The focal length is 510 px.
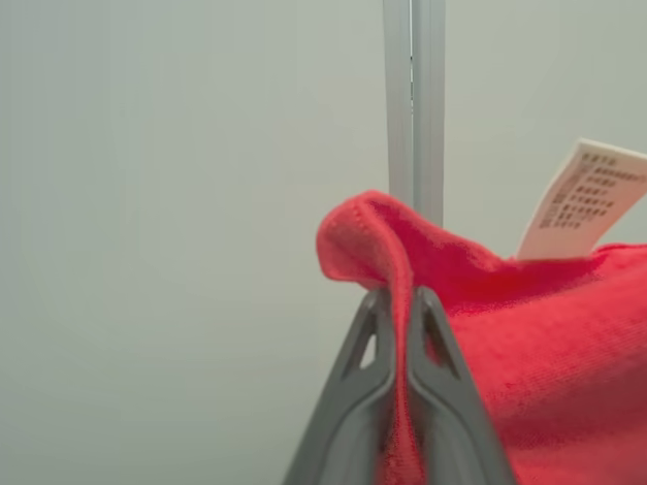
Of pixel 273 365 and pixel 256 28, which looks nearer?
pixel 256 28

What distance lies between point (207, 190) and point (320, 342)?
22.4cm

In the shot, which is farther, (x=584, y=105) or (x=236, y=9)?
(x=584, y=105)

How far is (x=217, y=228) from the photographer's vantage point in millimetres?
572

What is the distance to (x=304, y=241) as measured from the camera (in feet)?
1.950

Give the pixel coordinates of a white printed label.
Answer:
(593, 199)

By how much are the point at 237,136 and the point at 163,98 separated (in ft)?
0.257

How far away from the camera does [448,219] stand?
62.4 cm

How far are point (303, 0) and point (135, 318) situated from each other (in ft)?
1.251

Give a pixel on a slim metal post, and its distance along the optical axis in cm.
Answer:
[414,66], 57.0 cm

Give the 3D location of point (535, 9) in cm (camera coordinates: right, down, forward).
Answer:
(24.8, -27.3, 58.2)

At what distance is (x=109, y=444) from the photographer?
0.611m

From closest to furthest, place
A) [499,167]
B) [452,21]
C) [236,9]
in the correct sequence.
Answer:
[236,9] < [452,21] < [499,167]

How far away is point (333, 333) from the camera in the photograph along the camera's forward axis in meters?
0.627

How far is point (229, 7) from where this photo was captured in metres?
0.521

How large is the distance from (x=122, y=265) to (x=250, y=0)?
30.1 cm

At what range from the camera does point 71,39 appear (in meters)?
0.504

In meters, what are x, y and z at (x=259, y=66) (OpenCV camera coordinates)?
(-0.063, -0.179, 0.538)

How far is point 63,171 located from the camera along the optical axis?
0.531 meters
